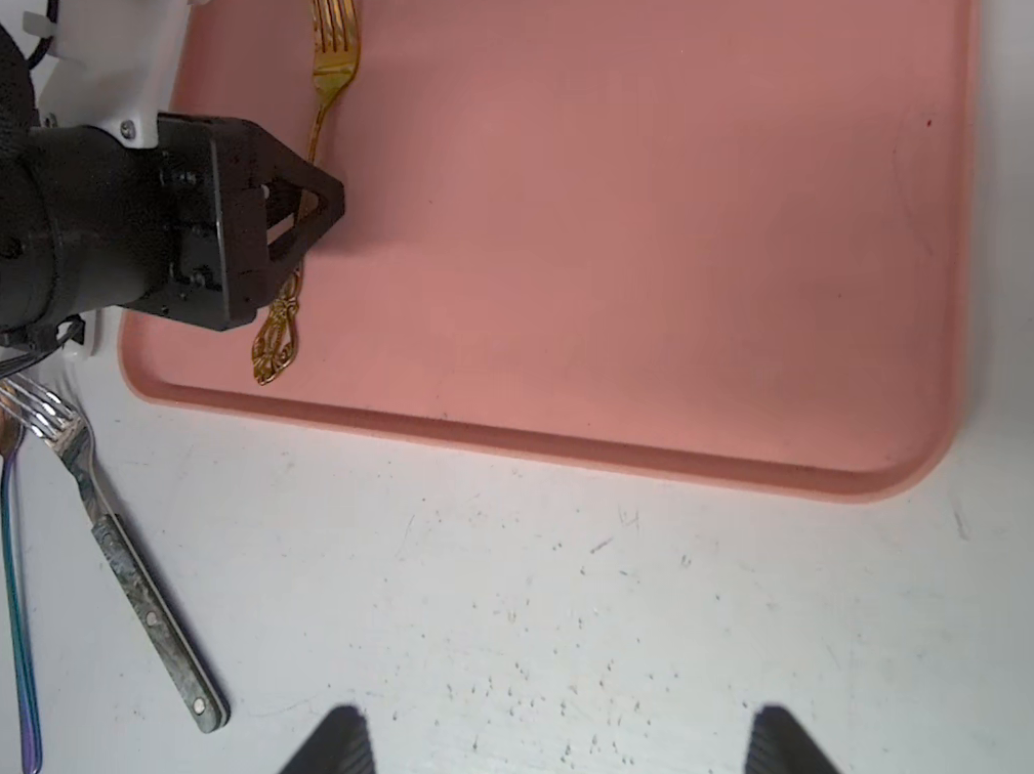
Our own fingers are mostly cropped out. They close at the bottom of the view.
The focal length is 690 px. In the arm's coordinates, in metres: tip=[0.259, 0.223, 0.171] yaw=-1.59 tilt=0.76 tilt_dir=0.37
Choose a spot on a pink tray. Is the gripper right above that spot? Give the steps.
Pink tray: pixel (638, 265)
Where the gripper would land: (716, 611)
Gap right in the picture ≈ -0.023 m
Gap up in the picture ≈ 0.122 m
Picture right, in the arm's axes = (cos(yaw), sin(yaw)) = (cos(-1.59), sin(-1.59)) = (-0.019, -1.000)
Picture up, in the arm's axes = (-sin(yaw), cos(yaw)) = (1.000, -0.019)
Move = gap right × picture right + gap up × picture up = -0.023 × (-0.019, -1.000) + 0.122 × (1.000, -0.019) = (0.122, 0.021) m
Goal = tip + move = (0.259, 0.223) + (0.122, 0.021) = (0.381, 0.244) m
Length of the move = √(0.122² + 0.021²) = 0.124 m
Lined up (within 0.02 m)? 0.124 ≥ 0.02, so no
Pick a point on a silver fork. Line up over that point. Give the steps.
Silver fork: pixel (44, 411)
Where the gripper would land: (716, 611)
Gap right in the picture ≈ -0.354 m
Gap up in the picture ≈ 0.082 m
Picture right, in the arm's axes = (cos(yaw), sin(yaw)) = (cos(-1.59), sin(-1.59)) = (-0.019, -1.000)
Picture up, in the arm's axes = (-sin(yaw), cos(yaw)) = (1.000, -0.019)
Move = gap right × picture right + gap up × picture up = -0.354 × (-0.019, -1.000) + 0.082 × (1.000, -0.019) = (0.089, 0.352) m
Goal = tip + move = (0.259, 0.223) + (0.089, 0.352) = (0.348, 0.575) m
Length of the move = √(0.089² + 0.352²) = 0.363 m
Already lined up (within 0.02 m)? 0.363 ≥ 0.02, so no
